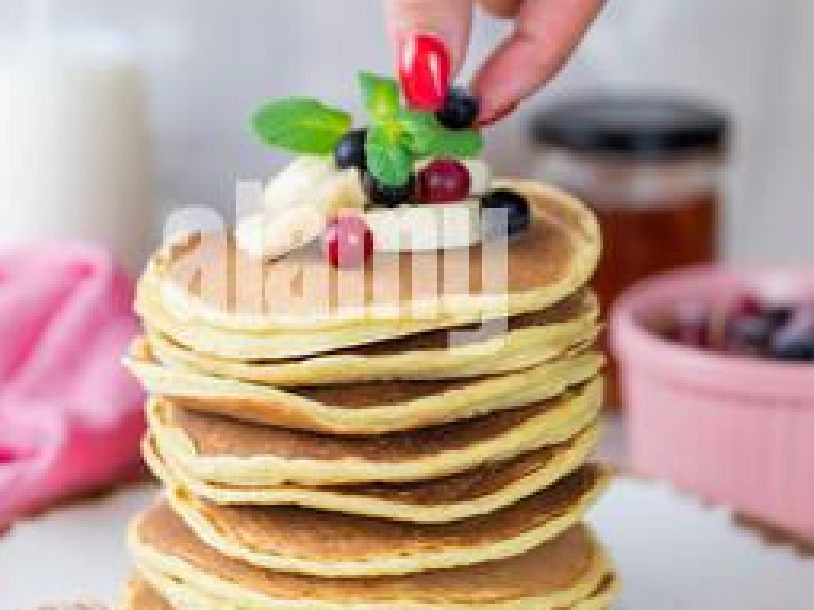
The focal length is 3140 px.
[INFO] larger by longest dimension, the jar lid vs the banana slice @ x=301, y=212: the jar lid
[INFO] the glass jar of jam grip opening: 6.6 cm
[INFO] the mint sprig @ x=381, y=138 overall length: 5.5 cm
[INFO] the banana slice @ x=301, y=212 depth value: 75.5 cm
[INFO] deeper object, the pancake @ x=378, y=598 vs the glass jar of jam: the glass jar of jam
